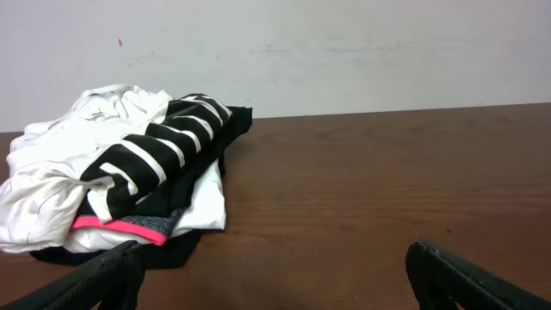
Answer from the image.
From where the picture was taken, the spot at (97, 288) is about 7.1 centimetres away.
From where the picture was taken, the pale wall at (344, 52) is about 58.0 centimetres away.
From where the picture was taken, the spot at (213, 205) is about 30.6 centimetres away.
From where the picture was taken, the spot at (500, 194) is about 39.0 centimetres away.
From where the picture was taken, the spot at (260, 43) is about 54.8 centimetres away.
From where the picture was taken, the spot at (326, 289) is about 26.9 centimetres away.
